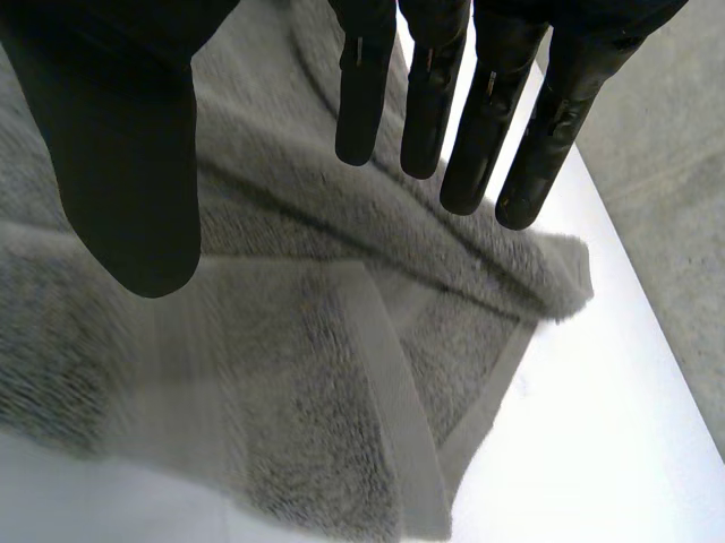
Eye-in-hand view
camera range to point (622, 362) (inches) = 17.0
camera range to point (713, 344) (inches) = 18.9
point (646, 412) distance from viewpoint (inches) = 16.6
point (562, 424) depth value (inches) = 13.6
